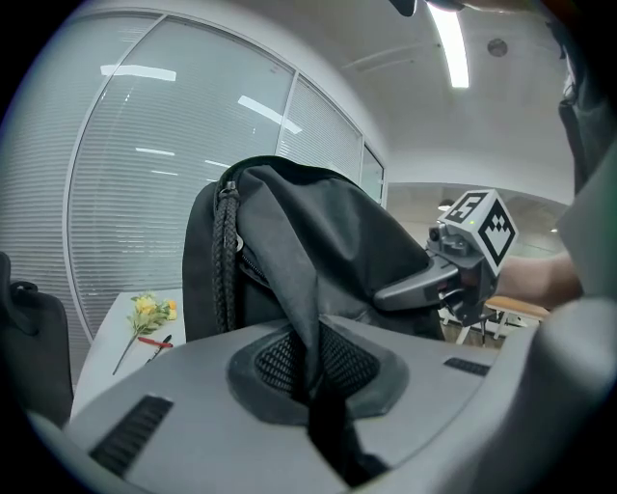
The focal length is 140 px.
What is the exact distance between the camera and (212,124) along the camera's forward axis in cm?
53.1

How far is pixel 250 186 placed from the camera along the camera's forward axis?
0.418ft

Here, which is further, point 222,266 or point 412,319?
point 412,319

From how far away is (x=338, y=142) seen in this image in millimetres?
1234

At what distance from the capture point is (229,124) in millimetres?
591

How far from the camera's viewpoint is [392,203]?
126.33 inches

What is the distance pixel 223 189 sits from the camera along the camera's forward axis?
0.397ft

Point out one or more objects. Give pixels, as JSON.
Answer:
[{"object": "bag", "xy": [319, 242]}]

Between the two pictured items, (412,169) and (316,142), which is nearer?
(316,142)

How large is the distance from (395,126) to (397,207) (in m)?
1.955

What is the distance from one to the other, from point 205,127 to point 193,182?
296 millimetres

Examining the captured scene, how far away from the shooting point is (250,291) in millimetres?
108

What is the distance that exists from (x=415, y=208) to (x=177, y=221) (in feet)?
15.146

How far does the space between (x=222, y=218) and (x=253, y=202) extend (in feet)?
0.100

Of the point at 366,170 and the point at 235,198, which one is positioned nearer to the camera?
the point at 235,198

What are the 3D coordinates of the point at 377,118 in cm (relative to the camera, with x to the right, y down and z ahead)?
(104.0, -197.8, 169.1)

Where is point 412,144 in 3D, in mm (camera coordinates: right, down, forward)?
(1785, -1785, 1920)

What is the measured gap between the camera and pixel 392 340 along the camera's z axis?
65 millimetres
